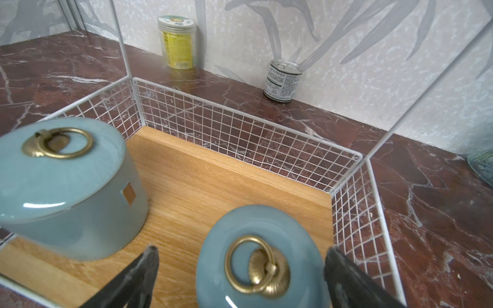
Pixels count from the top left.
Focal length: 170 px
I'm about to grab the tin can at (285, 73). How wide is it (centimeters)? A rough figure will do. Number only. 7
For my depth test, please say which of the yellow-labelled jar and the shelved blue-grey canister at (261, 264) is the farther object. yellow-labelled jar
